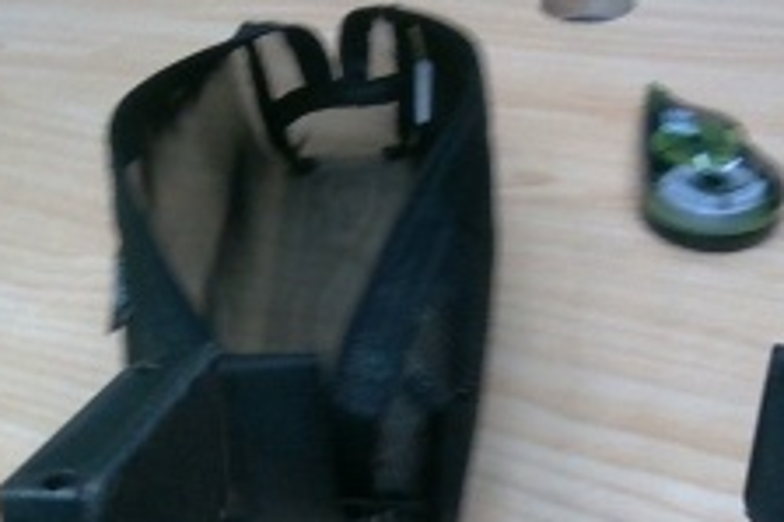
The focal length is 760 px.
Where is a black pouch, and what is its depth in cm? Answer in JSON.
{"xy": [306, 225], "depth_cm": 29.3}
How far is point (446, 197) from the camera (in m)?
0.173
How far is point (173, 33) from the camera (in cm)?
43.4
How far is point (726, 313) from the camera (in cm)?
24.1
